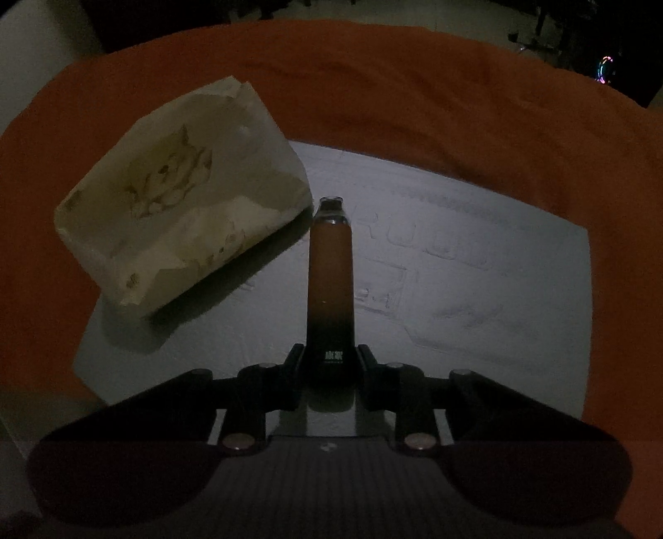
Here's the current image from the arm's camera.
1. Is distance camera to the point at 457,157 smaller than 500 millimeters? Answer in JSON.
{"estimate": true}
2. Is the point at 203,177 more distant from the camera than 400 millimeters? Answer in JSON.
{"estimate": false}
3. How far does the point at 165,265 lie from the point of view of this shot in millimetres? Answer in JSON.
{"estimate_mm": 162}
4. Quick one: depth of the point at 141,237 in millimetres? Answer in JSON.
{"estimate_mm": 155}
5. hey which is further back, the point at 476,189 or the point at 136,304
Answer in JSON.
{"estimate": "point at 476,189"}
